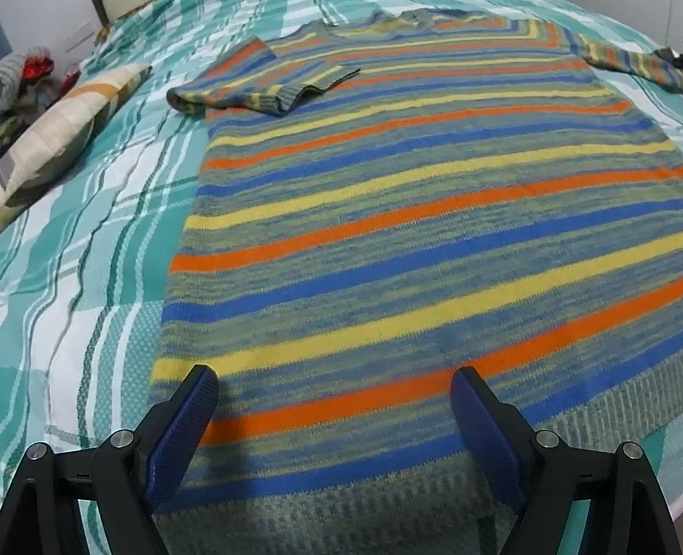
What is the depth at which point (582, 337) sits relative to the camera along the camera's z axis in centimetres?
10.8

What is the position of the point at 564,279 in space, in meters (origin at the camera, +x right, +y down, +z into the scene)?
(0.098, 0.001, 0.123)

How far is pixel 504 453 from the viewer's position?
6.8 cm

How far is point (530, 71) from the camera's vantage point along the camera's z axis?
237 mm

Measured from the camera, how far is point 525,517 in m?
0.045

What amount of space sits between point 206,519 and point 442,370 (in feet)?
0.341

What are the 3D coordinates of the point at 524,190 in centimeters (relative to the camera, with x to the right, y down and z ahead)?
(9.7, -4.6, 15.4)

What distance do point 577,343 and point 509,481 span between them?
0.074m

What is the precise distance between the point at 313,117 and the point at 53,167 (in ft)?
1.048

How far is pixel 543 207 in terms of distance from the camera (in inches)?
5.74

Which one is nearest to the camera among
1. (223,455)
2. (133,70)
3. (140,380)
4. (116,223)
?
(223,455)

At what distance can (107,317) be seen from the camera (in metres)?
0.150

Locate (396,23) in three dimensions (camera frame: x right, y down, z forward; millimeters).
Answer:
(75, -333, 343)

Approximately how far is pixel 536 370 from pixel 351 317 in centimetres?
7.6

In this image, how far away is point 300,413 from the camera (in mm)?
113

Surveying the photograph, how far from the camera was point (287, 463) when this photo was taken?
0.103 metres

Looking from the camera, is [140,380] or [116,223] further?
[116,223]

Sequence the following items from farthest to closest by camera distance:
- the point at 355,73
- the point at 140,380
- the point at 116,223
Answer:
1. the point at 355,73
2. the point at 116,223
3. the point at 140,380

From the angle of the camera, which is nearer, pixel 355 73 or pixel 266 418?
pixel 266 418

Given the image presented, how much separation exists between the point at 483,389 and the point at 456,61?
11.82 inches

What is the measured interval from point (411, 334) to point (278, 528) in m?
0.087

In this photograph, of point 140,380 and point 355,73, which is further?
point 355,73

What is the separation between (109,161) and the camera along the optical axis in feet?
0.880
